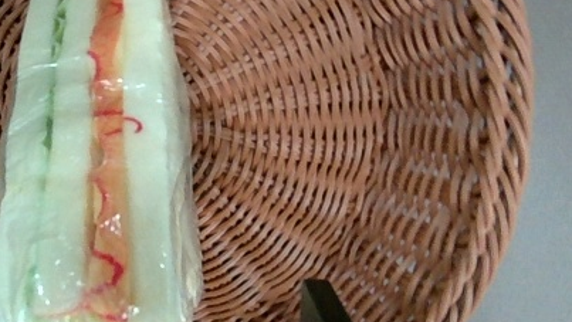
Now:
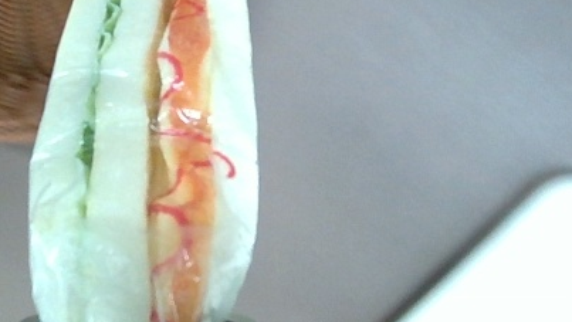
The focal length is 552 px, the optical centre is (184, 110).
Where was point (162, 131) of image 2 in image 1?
moved
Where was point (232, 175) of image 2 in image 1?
moved
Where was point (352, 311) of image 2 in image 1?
out of view
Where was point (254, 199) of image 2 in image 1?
moved
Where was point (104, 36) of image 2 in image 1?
moved
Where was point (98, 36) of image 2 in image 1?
moved
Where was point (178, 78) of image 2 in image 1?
moved
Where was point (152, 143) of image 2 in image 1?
moved
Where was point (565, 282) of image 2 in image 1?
out of view
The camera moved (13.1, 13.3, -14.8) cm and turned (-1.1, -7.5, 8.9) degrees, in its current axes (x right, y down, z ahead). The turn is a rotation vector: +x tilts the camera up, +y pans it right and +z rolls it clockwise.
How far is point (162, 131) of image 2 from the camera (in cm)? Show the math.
Match in image 1: it moved, so can't triangulate
Depth ≈ 12.1 cm
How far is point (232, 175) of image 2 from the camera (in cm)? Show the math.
Match in image 1: it moved, so can't triangulate
Depth ≈ 11.9 cm
